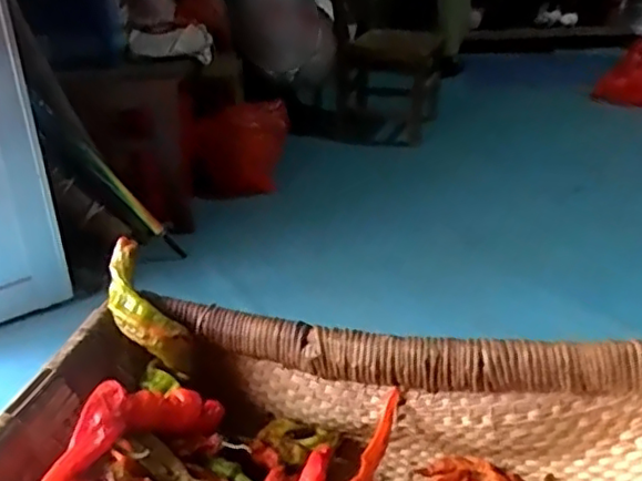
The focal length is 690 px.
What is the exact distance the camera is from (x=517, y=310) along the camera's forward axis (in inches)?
73.15

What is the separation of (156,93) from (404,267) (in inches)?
34.19

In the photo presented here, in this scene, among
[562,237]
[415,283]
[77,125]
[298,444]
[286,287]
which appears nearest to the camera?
[298,444]

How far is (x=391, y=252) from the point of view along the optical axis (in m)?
2.106

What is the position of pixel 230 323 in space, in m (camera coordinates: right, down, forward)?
(-0.083, 0.075, 0.621)

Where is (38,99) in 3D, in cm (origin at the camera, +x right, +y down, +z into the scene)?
(-59.9, -30.0, 142.2)

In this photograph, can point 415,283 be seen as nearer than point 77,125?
No

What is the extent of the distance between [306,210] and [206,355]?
1.598m

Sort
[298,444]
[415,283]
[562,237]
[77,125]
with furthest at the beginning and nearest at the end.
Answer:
[562,237]
[415,283]
[77,125]
[298,444]

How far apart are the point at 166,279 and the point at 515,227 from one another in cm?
118.1

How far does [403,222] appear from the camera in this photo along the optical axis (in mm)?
2284

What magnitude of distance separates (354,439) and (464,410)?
0.349 feet

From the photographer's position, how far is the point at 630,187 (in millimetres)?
2296

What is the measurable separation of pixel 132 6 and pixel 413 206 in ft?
3.769

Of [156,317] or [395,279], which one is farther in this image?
[395,279]

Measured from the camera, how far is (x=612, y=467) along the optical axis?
1.887 feet

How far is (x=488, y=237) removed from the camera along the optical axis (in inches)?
87.18

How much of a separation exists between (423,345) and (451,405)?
0.059 metres

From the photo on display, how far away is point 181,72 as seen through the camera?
1.623 metres

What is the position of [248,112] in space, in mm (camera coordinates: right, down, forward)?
(-202, -358, 1907)

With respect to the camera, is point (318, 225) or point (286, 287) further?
point (318, 225)

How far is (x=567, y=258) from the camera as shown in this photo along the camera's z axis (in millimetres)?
2056

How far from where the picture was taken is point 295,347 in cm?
60.6
